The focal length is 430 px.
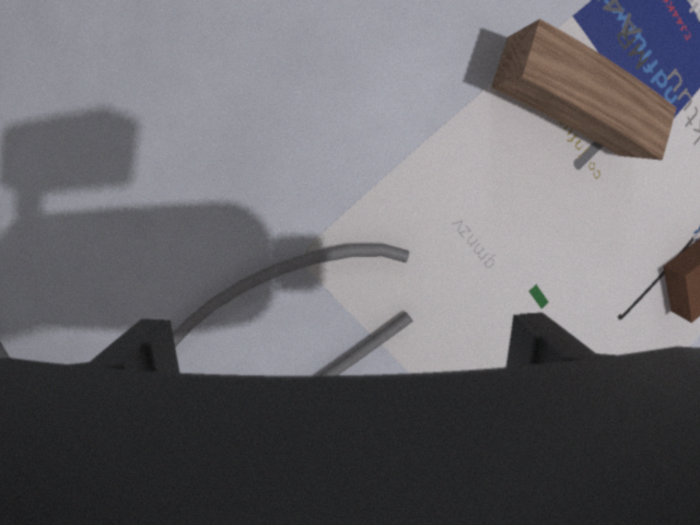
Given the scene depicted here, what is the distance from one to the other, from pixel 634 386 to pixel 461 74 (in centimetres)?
20.3

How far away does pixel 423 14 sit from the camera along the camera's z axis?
19.5 centimetres

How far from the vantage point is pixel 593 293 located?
24.0cm

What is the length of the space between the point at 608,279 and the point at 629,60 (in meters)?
0.139

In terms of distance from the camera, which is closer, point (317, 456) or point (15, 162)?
point (317, 456)

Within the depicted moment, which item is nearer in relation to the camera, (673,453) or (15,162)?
(673,453)

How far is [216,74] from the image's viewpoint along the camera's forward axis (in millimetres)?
198

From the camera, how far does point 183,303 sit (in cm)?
22.9

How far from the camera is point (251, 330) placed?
9.27 inches

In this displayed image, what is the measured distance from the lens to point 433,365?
24.6 cm

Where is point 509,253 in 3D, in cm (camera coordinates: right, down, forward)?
(9.0, -0.5, 23.0)

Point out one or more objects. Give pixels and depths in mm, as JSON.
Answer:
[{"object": "block", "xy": [584, 91], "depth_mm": 170}]

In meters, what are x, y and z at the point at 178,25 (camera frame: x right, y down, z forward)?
(-0.090, -0.125, 0.190)

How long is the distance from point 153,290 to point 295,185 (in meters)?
0.101

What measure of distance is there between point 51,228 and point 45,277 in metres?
0.033

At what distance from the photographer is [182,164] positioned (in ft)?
0.687

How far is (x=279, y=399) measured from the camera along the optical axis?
0.124 feet

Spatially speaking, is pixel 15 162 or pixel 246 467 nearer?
pixel 246 467
